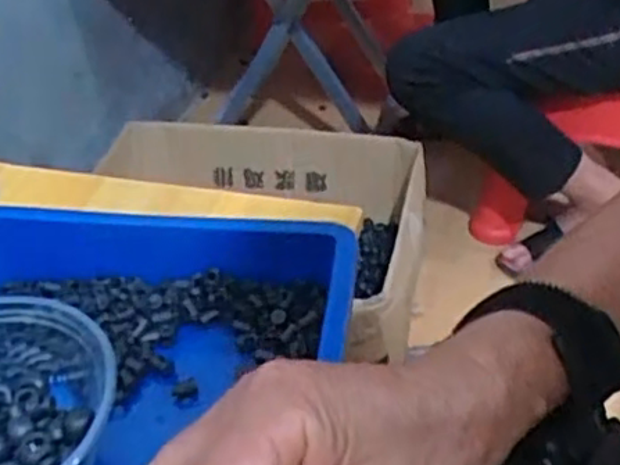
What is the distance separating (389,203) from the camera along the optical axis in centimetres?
126.1

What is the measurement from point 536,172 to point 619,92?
0.180m

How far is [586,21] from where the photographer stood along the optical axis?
3.387 ft

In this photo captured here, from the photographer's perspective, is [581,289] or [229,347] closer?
[581,289]

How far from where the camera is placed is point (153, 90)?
1532 millimetres

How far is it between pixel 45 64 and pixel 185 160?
0.274 meters

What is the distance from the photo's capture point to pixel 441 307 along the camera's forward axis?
1209mm

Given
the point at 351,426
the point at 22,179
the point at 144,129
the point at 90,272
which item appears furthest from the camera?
the point at 144,129

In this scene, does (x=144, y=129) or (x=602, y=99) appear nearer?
(x=602, y=99)

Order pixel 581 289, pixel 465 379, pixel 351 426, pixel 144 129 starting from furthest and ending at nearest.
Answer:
pixel 144 129 > pixel 581 289 > pixel 465 379 > pixel 351 426

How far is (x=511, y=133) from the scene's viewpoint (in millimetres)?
1147

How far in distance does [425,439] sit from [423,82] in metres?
0.845

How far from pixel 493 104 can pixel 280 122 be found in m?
0.712

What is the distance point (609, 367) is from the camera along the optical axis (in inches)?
12.08

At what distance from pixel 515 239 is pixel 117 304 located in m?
0.947

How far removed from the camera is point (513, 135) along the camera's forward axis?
1149 mm

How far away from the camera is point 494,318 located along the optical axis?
1.002 feet

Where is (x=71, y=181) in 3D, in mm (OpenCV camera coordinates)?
(-195, -42, 639)

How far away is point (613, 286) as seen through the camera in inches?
12.73

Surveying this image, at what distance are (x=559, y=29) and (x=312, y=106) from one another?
0.740 m

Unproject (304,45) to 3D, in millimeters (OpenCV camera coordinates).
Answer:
(-11, -359, 1498)

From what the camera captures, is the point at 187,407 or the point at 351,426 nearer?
the point at 351,426

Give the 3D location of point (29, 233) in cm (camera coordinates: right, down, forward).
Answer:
(-17.8, 0.1, 49.9)
